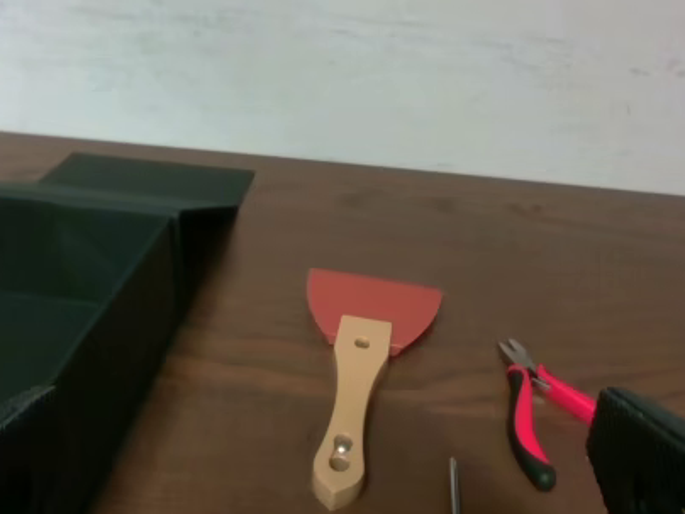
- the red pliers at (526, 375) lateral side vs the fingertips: right
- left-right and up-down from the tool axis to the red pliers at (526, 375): right: 0.123 m / down: 0.149 m
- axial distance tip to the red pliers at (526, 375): 0.199 m
